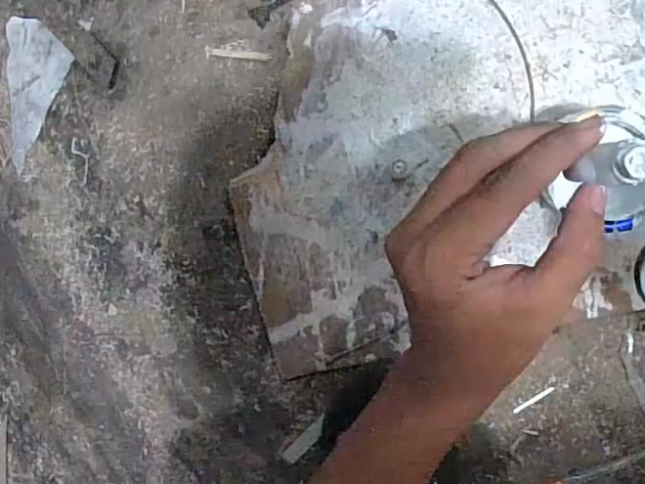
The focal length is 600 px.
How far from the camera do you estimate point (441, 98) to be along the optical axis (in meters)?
0.382

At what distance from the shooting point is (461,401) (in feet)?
0.884

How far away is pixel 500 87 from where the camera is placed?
374 millimetres

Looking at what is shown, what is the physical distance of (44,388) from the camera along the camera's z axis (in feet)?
1.554

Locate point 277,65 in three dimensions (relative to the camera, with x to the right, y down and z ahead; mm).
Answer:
(-38, -120, 406)

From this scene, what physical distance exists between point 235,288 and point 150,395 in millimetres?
121

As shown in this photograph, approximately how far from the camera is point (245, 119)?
0.420 metres

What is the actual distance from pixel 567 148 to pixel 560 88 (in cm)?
16.9

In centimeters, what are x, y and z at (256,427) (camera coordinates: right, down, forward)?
(-5.7, 14.0, 46.0)

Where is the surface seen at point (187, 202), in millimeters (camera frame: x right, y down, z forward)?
(-102, -32, 438)

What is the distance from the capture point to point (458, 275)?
23.4cm

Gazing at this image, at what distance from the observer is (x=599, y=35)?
0.353m

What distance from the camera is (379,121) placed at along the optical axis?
39.6 centimetres

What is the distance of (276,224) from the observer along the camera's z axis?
42.5 centimetres

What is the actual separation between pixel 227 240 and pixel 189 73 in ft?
0.410
